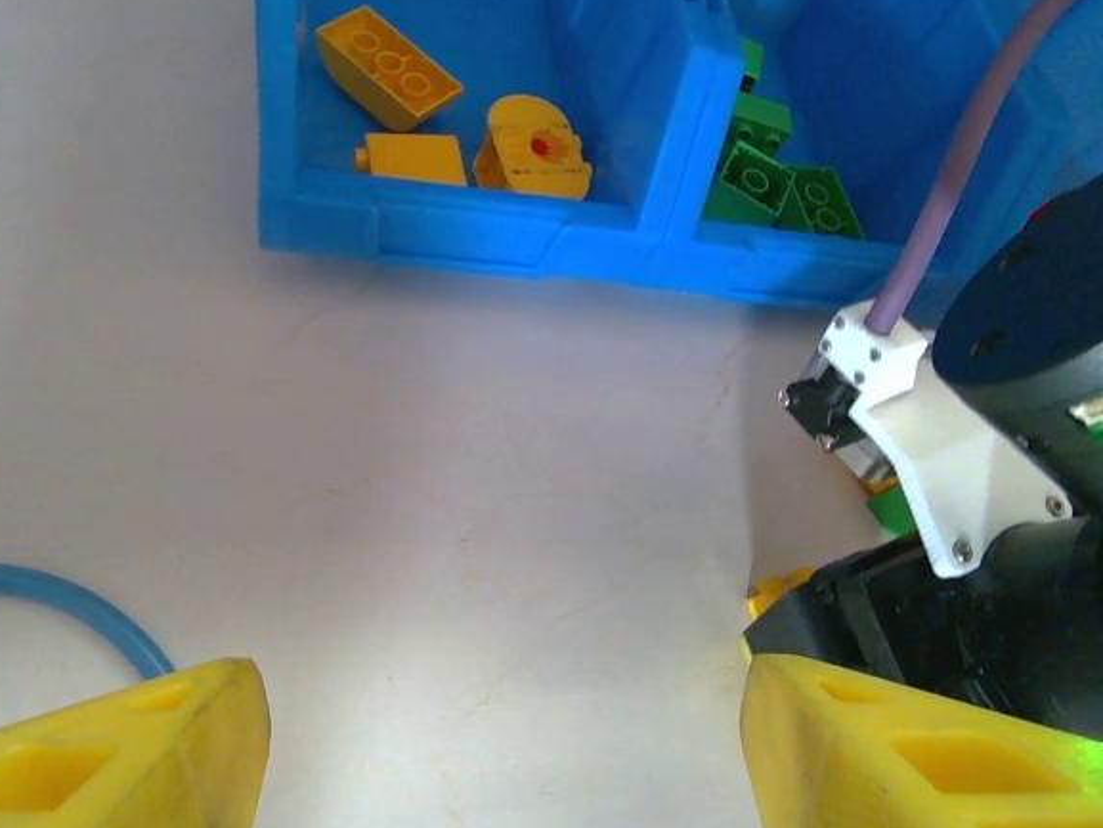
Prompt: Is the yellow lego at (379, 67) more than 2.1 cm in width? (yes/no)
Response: Yes

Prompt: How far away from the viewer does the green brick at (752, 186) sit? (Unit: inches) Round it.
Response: ~14 in

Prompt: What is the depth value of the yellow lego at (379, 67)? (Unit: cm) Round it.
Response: ~33 cm

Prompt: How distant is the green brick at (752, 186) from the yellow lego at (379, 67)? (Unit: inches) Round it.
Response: ~7 in

